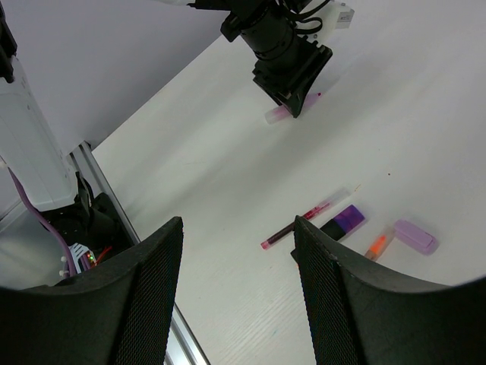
1. Which border of the image, right or left, is nearer to the small purple cap at (350, 218)?
Right
2. If rows were numbered upward starting from the bottom edge, which of the pink pen at (279, 113) or the small purple cap at (350, 218) would be in a higher-numbered row?
The pink pen
3. If the wrist camera were rolled a half turn about its viewing axis before the shot, which side of the orange pen at (385, 237) would the pink pen at (279, 113) appear on, left or right?
Right
4. If the image is revealed gradually from the bottom up, which of the orange pen at (385, 237) or the pink pen at (279, 113) appears last?
The pink pen
